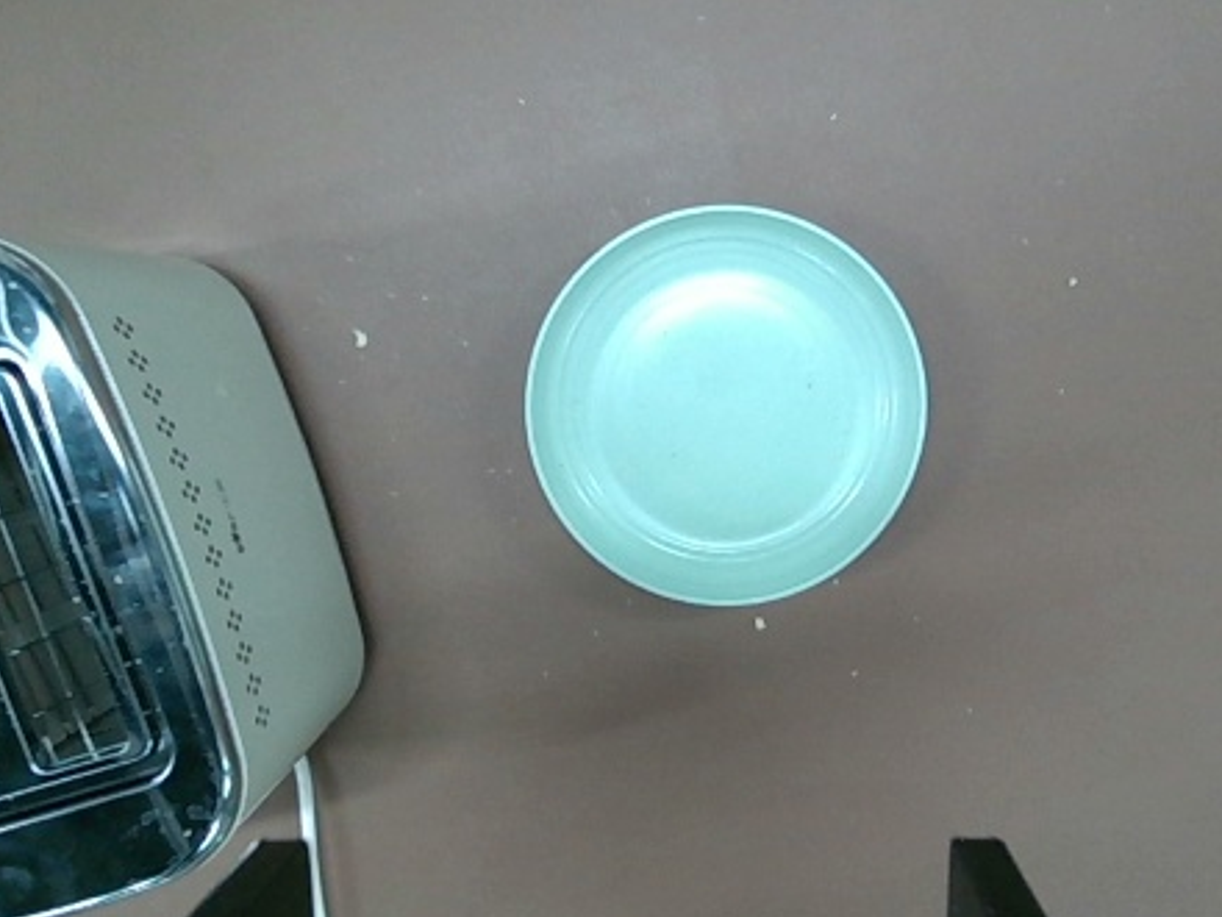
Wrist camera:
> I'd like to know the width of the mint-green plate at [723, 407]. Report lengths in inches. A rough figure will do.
about 8 inches
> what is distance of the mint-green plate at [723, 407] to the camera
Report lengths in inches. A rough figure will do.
about 22 inches
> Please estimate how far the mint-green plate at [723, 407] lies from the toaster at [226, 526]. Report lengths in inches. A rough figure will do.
about 9 inches
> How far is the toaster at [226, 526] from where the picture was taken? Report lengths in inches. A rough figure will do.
about 17 inches
